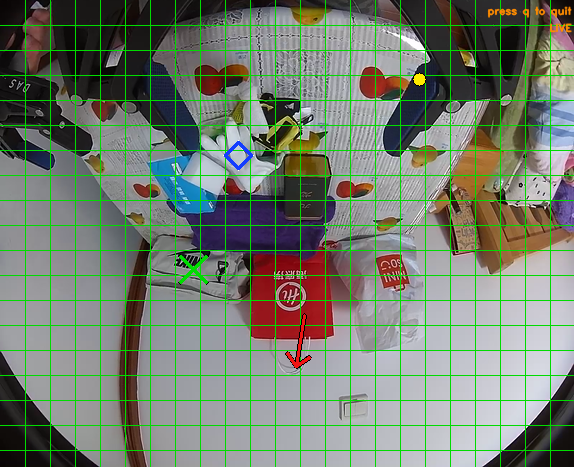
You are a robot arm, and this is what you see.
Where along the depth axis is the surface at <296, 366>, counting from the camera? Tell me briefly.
Its depth is about 569 millimeters.
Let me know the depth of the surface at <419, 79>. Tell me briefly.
63 millimeters or so.
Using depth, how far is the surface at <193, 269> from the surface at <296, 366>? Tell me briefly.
Roughly 434 millimeters in a straight line.
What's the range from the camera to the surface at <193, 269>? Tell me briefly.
596 millimeters from the camera.
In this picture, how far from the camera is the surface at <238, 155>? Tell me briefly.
It's about 302 millimeters away.
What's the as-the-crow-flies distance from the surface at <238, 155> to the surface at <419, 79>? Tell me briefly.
Best guess: 272 millimeters.
